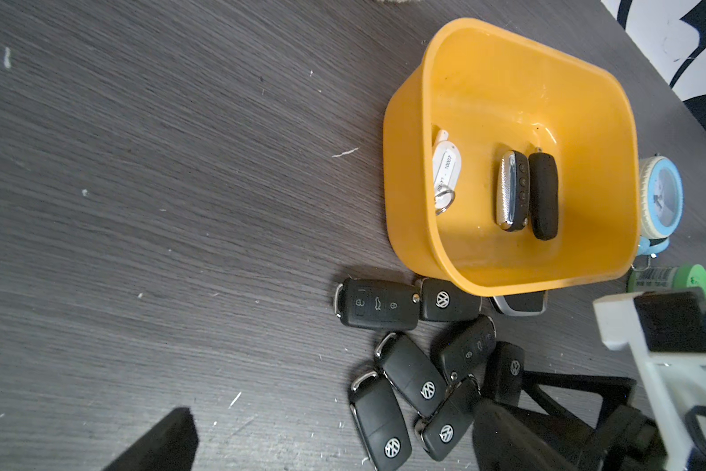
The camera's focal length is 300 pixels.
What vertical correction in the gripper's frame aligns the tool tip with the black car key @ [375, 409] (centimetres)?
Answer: 9.7 down
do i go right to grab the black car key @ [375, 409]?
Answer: Yes
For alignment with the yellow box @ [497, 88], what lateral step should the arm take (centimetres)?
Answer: 14.5 right
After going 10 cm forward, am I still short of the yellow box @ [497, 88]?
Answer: Yes
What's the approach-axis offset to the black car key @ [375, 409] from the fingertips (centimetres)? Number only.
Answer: 8.1
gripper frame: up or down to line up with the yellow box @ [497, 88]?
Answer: up
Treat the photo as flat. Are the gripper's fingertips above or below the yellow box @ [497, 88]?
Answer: Below
